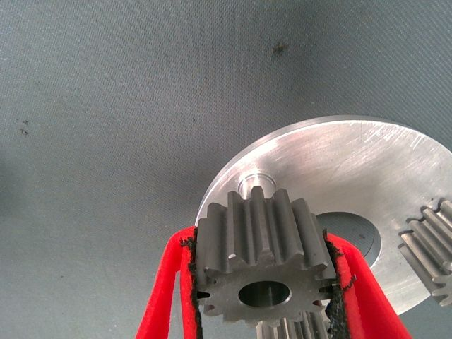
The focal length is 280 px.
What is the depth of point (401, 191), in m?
0.120
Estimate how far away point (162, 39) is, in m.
0.104
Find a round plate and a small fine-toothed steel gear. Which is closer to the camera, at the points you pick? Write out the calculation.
Round plate: at (376, 169), depth ≈ 11.5 cm
Small fine-toothed steel gear: at (264, 265), depth ≈ 7.3 cm
Depths: 7.3 < 11.5
Closer: small fine-toothed steel gear
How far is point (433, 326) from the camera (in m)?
0.178
